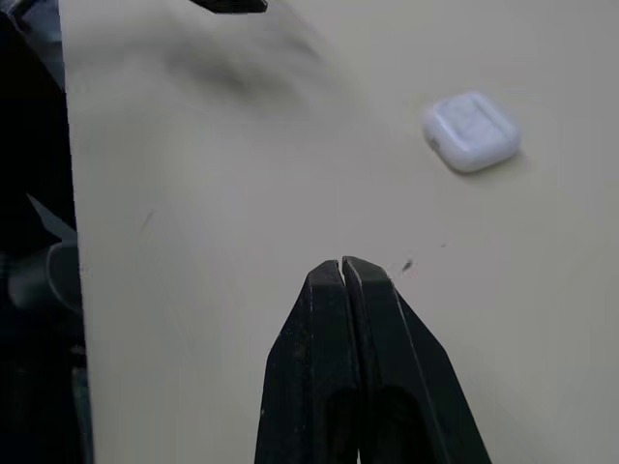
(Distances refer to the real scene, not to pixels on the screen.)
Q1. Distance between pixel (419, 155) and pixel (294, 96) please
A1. 10.8 cm.

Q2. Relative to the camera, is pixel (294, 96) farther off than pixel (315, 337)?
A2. Yes.

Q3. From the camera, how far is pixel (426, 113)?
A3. 24.9 cm.

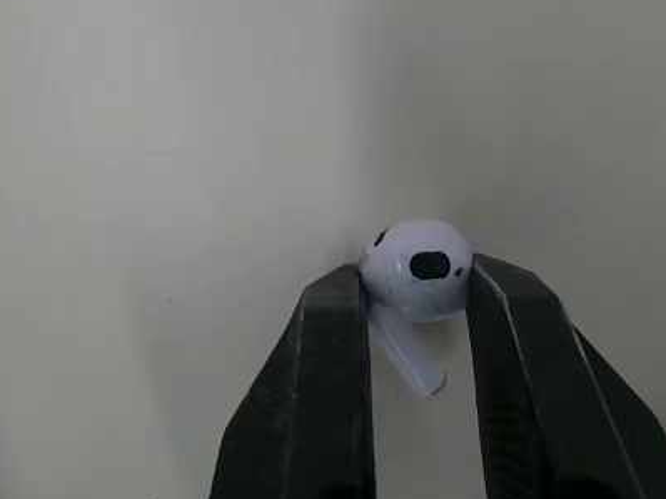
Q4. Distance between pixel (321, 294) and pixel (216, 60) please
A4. 4.1 cm.

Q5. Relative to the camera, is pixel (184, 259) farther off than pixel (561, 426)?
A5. Yes.

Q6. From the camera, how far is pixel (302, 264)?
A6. 10.6 cm.

